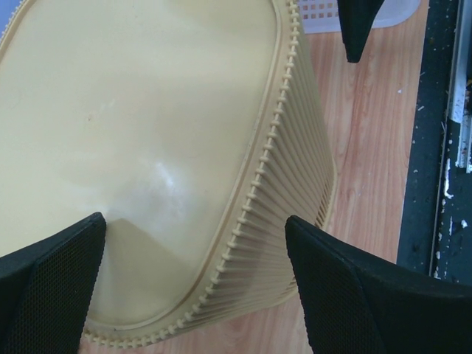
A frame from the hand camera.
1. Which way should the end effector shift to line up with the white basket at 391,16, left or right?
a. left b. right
b. right
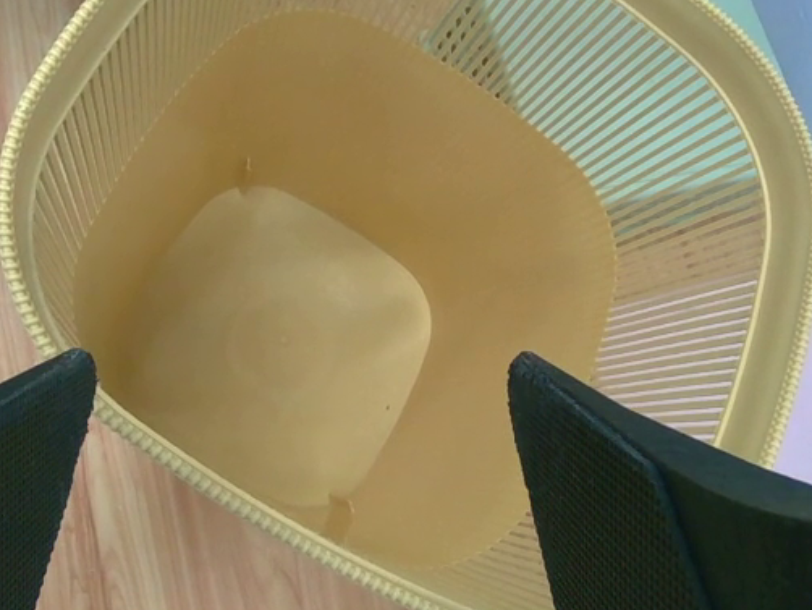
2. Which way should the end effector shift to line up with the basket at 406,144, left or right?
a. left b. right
b. right
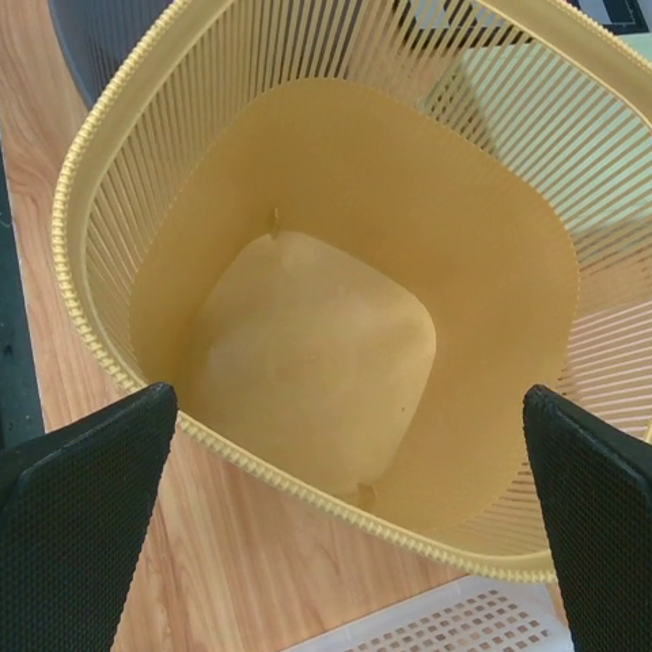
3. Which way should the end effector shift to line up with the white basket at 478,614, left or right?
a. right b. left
a. right
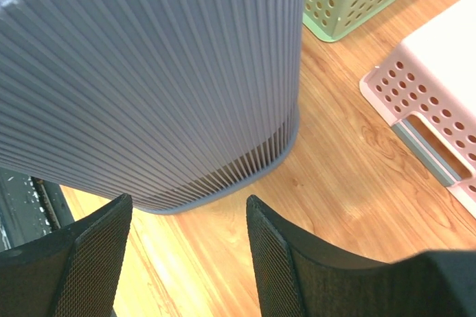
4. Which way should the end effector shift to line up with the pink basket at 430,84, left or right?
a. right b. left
a. right
